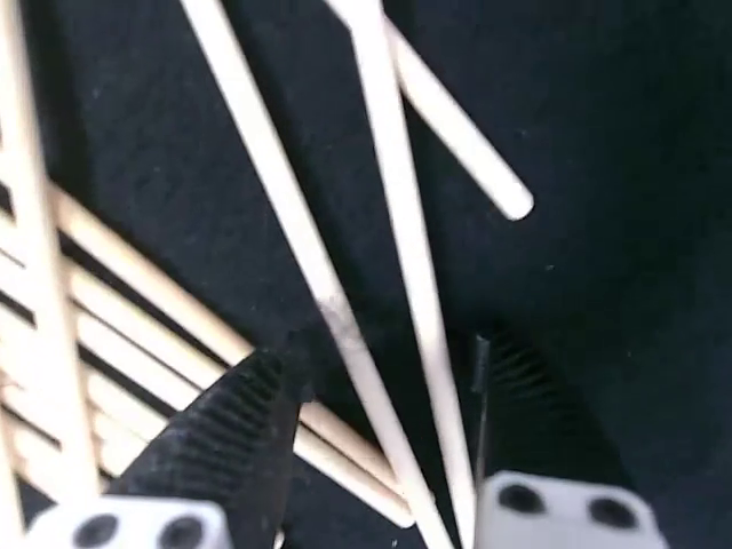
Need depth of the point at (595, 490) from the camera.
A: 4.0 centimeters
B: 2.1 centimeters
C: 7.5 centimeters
C
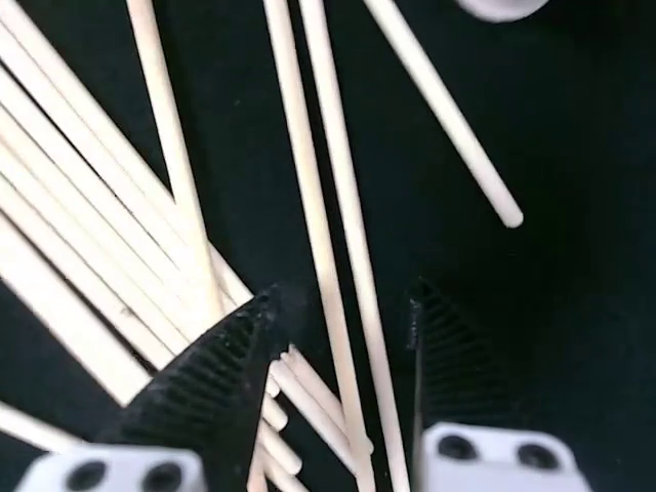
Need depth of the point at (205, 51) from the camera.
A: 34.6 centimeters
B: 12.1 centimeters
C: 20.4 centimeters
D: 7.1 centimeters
B
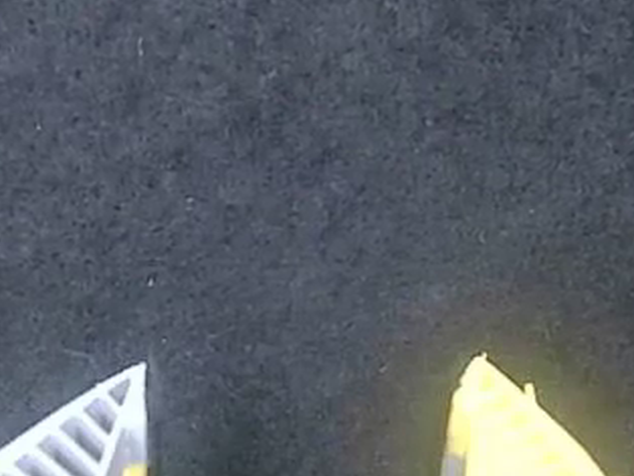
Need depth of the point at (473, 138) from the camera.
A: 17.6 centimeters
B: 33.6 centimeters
A
